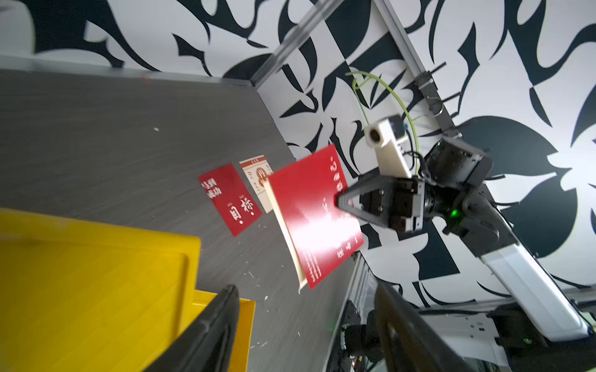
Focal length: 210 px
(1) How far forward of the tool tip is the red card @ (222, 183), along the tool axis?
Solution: about 357 millimetres
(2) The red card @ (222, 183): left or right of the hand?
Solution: left
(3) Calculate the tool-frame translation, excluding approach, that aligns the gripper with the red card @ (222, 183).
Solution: left: 185 millimetres, down: 136 millimetres
